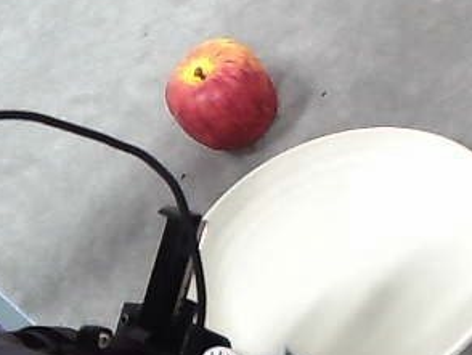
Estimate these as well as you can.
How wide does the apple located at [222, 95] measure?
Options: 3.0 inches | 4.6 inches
3.0 inches
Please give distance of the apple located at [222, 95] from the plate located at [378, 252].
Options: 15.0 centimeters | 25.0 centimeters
15.0 centimeters
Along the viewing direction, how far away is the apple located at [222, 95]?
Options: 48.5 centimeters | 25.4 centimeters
48.5 centimeters
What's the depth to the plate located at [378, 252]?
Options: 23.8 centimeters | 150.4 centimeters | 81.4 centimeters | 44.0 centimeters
44.0 centimeters
